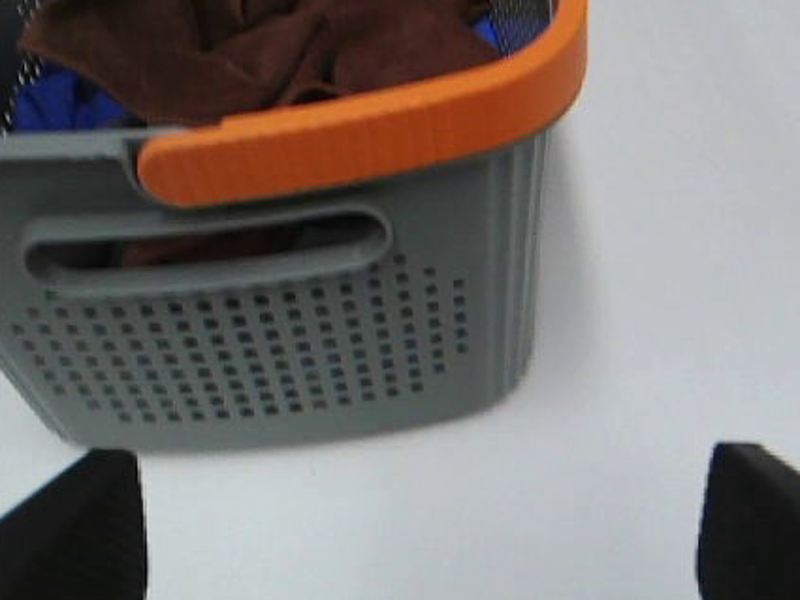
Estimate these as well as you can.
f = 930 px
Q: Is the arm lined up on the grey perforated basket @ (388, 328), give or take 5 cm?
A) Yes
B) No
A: B
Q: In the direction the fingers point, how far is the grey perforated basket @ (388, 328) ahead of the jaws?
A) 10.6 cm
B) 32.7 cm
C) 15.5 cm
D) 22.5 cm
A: D
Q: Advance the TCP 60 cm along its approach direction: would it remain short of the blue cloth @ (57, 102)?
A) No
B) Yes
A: A
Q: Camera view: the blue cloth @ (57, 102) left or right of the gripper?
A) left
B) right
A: A
